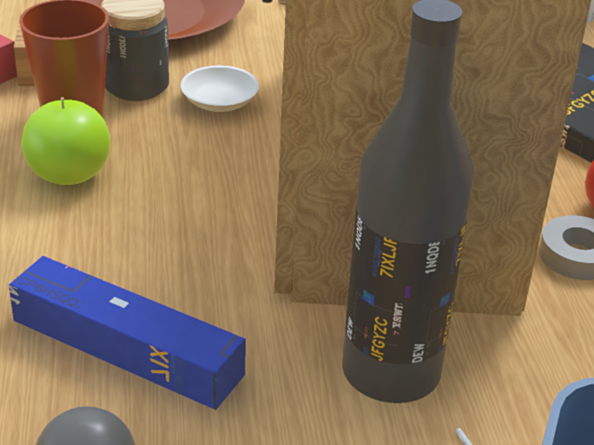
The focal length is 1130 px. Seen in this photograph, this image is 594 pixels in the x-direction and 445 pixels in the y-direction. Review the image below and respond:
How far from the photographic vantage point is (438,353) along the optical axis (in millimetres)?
824

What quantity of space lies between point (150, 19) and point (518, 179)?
1.446 feet

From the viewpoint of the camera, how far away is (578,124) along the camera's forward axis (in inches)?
43.66

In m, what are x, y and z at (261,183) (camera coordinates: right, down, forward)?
(-0.033, -0.036, 1.052)

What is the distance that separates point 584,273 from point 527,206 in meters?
0.134

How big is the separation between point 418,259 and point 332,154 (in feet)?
0.398

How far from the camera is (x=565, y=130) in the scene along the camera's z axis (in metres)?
1.110

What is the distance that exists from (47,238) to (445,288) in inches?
14.65

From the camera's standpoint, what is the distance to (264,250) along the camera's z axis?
97.3 cm

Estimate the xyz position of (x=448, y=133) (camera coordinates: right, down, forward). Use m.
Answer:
(0.096, -0.057, 0.719)

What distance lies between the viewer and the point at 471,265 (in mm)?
889

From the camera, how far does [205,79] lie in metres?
1.178

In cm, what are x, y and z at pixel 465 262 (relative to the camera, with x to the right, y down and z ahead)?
(13.2, 3.1, 88.8)

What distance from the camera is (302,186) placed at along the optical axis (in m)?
0.850

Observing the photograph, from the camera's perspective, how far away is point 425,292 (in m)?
0.773

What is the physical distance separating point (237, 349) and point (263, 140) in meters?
0.337

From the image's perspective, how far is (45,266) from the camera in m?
0.883
